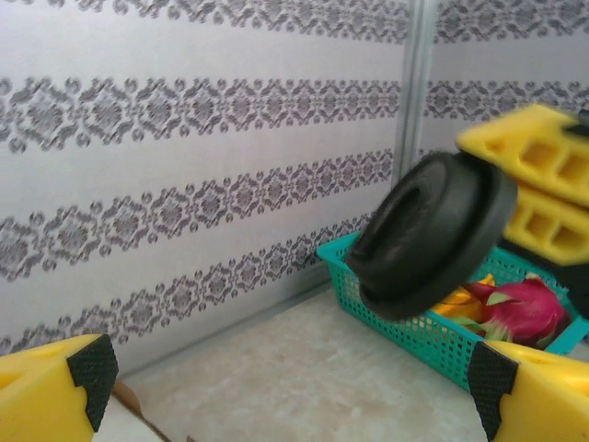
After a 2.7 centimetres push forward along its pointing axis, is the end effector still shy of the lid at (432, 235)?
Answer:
Yes
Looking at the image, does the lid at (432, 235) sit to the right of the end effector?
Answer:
Yes
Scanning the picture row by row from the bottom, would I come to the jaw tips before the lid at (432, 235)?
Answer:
Yes
